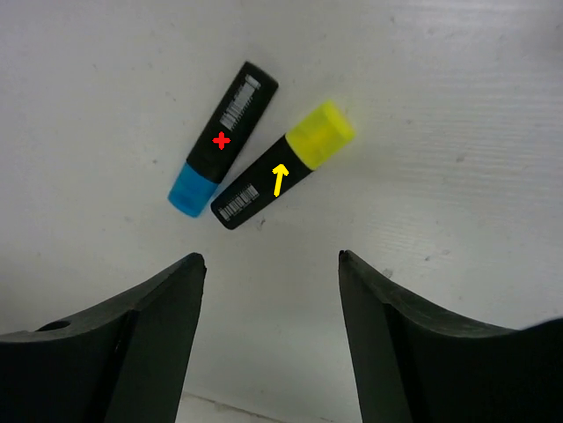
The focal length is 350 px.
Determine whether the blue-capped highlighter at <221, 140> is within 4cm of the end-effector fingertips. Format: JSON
{"answer": false}

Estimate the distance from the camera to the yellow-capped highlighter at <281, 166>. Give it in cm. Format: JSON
{"answer_cm": 20.5}

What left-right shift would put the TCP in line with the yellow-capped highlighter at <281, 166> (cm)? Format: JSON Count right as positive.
{"right_cm": 0.5}

